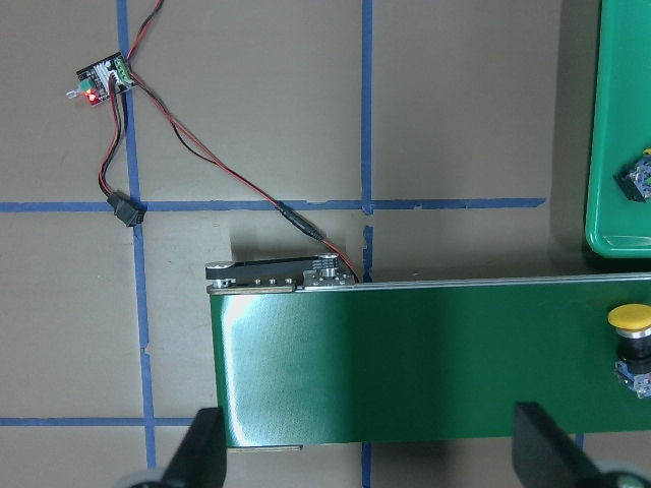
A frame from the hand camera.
**So how far away from us is the yellow-capped button located at (632, 317) in this picture? I need it in inches.**
16.5 inches

**Looking at the image, how far left or right of the fingertips is the yellow-capped button located at (632, 317)? I need it in inches.**
10.1 inches to the right

